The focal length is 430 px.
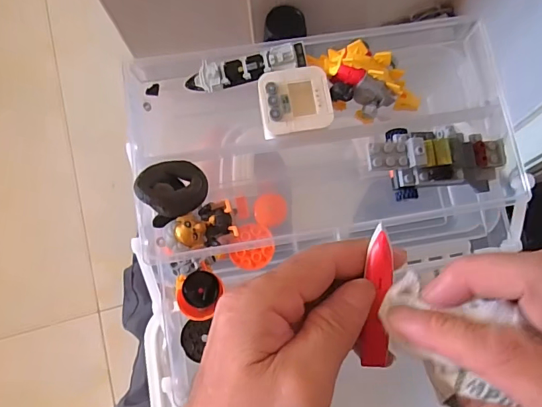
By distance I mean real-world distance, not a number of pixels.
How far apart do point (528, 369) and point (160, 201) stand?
193 millimetres

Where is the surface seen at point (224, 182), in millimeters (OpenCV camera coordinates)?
(-40, -18, 374)

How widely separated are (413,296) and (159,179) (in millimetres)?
154

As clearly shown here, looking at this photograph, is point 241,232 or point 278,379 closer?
point 278,379

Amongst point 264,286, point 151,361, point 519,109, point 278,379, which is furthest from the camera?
point 519,109

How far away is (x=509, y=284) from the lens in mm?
184

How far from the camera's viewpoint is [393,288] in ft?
0.719

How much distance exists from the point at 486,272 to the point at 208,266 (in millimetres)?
171

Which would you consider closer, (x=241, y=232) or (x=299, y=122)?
(x=299, y=122)

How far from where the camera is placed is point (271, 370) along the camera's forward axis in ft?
0.592

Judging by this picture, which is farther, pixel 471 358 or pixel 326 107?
pixel 326 107

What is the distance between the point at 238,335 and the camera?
0.190 metres

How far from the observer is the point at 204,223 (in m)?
0.251

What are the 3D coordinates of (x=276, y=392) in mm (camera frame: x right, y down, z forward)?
(2, 77, 175)

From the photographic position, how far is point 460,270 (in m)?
0.199

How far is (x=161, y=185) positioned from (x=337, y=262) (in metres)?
0.109

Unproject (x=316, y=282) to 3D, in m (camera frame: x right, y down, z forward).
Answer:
(0.023, 0.039, 0.212)

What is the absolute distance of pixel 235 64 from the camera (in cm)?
27.0

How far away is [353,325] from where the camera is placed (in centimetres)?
21.1

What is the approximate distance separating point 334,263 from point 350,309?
0.079 feet

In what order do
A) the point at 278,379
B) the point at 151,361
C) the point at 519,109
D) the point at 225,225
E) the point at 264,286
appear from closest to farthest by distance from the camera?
the point at 278,379
the point at 264,286
the point at 225,225
the point at 151,361
the point at 519,109

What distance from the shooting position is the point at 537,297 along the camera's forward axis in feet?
0.586

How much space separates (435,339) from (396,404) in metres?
0.159
